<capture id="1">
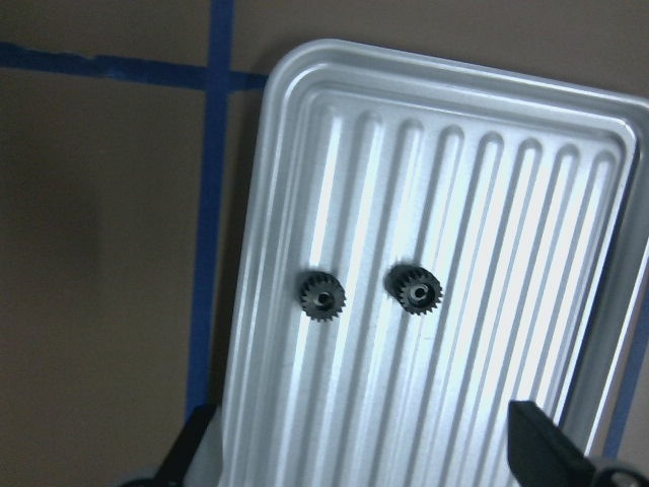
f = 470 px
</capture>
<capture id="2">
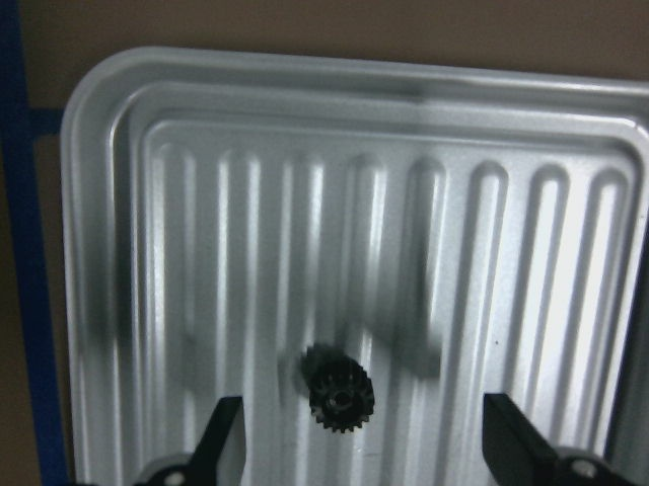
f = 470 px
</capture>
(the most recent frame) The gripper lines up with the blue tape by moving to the left.
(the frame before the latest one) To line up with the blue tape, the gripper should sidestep right.
